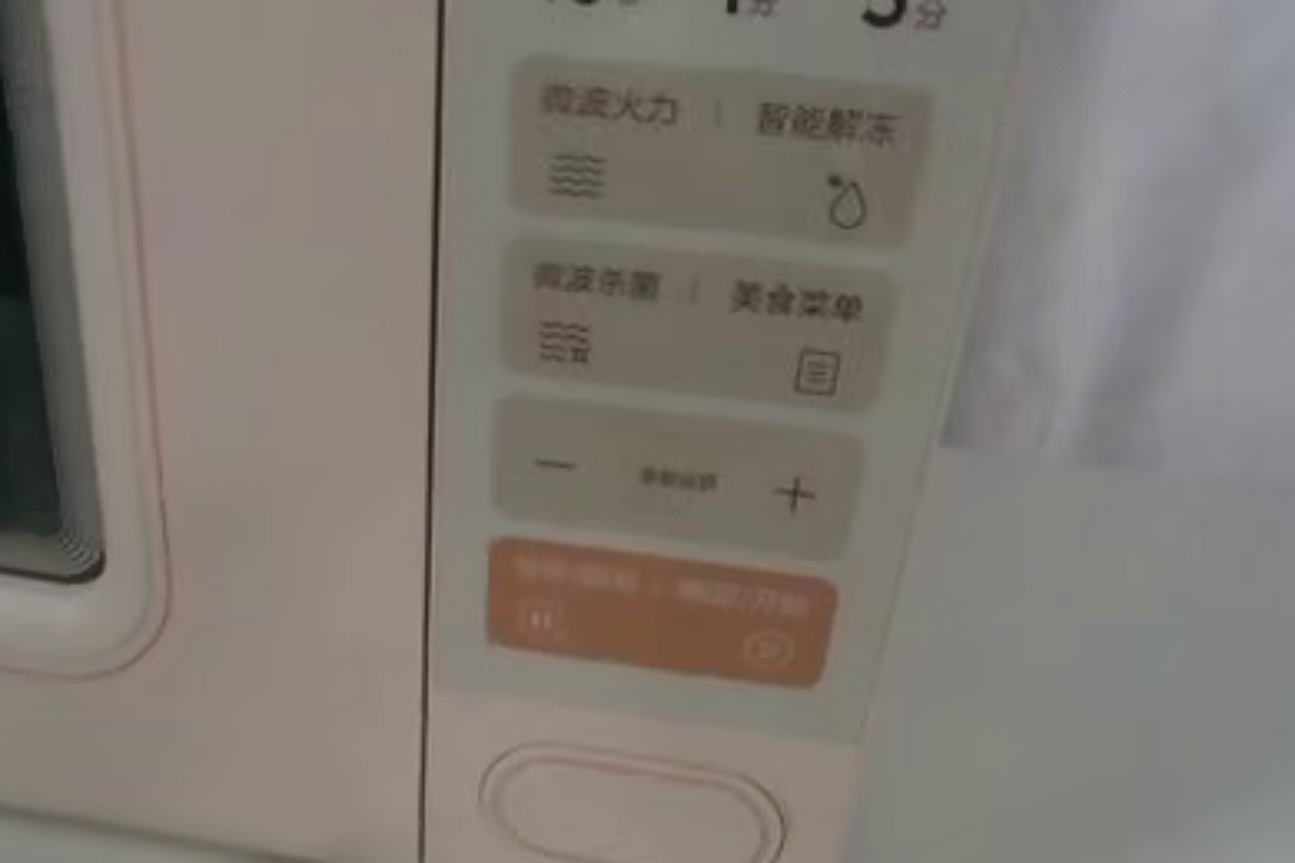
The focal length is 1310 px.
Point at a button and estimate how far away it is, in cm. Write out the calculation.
Location: (629, 818)
Opposite edges: (482, 787), (782, 841)
Apparent size = sqrt((782 - 482)^2 + (841 - 787)^2) = 305 px
Physical size: about 5.7 cm
Distance = focal length * physical size / apparent size = 1310 * 5.7 / 305 = 24.5 cm
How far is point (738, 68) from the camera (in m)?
0.179
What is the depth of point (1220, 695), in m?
0.358
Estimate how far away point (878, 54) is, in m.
0.175
